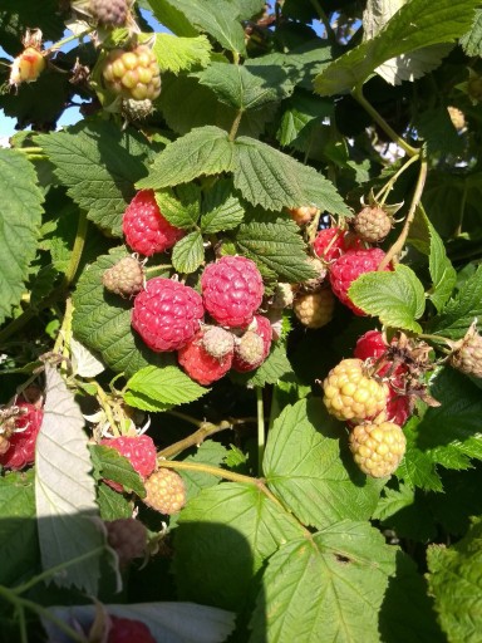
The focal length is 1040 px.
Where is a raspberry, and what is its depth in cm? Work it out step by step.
Pixel: (167, 314)
Edge pixels: (157, 351), (175, 281)
Size in the image = √((175 − 157)² + (351 − 281)²) = 72 px
True size ≈ 2.1 cm
Distance from the camera = focal length × true size / size in the image = 1040 × 2.1 / 72 = 30.3 cm
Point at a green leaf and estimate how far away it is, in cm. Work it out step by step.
Pixel: (65, 491)
Edge pixels: (53, 368), (75, 587)
Size in the image = √((75 − 53)² + (587 − 368)²) = 220 px
True size ≈ 5.8 cm
Distance from the camera = focal length × true size / size in the image = 1040 × 5.8 / 220 = 27.4 cm
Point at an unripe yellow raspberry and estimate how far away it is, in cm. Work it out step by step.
Pixel: (354, 392)
Edge pixels: (328, 376), (383, 411)
Size in the image = √((383 − 328)² + (411 − 376)²) = 65 px
True size ≈ 1.9 cm
Distance from the camera = focal length × true size / size in the image = 1040 × 1.9 / 65 = 30.4 cm
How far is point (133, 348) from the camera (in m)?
0.319
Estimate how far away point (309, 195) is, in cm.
31.3
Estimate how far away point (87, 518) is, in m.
0.270
